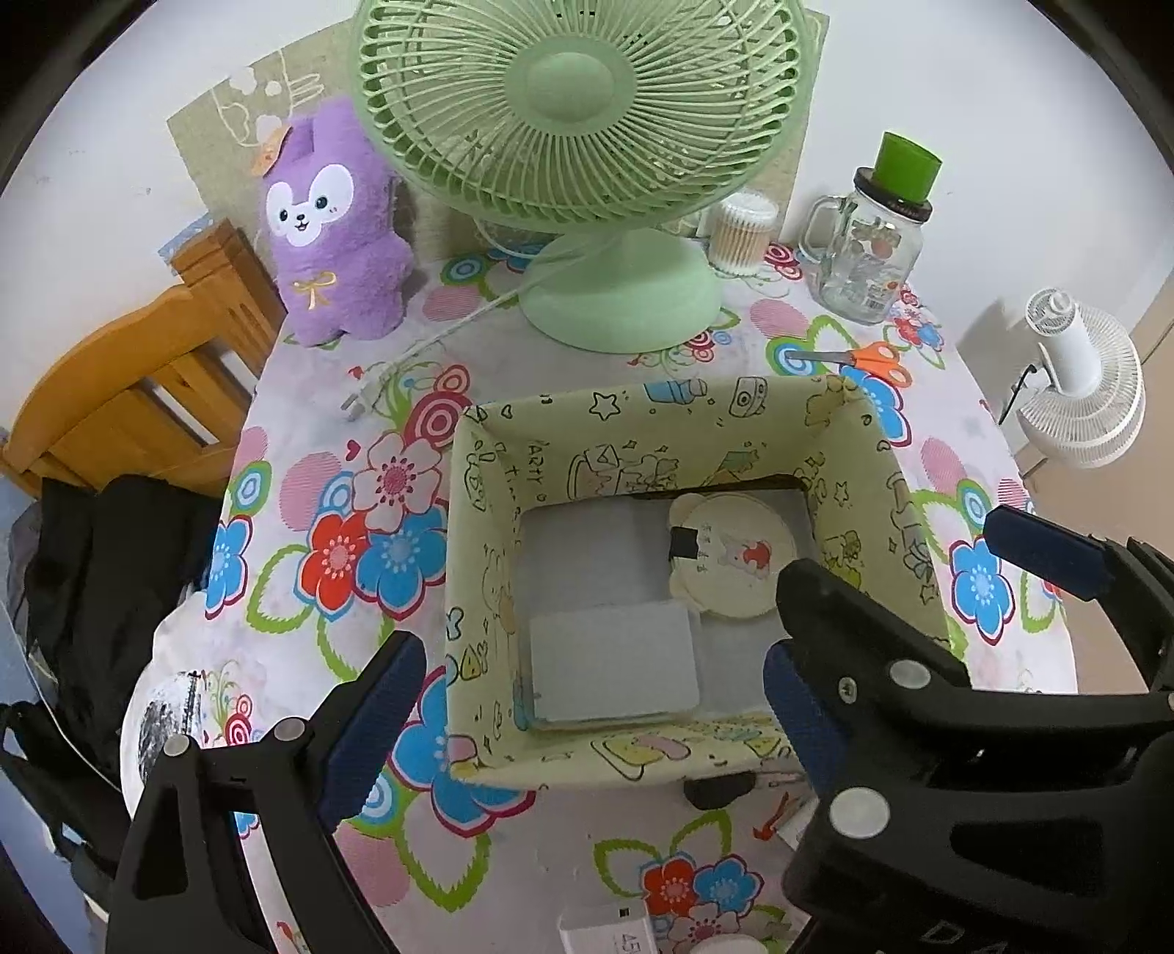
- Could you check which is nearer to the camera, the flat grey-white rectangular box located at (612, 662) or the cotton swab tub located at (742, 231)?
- The flat grey-white rectangular box is nearer.
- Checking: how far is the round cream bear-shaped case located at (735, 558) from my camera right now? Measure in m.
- Approximately 0.24 metres.
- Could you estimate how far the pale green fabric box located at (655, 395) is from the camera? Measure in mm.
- Its depth is about 188 millimetres.
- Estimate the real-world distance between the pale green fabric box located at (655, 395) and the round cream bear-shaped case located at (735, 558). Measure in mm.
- Just about 104 millimetres.
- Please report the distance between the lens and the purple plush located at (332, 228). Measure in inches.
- 10 inches.
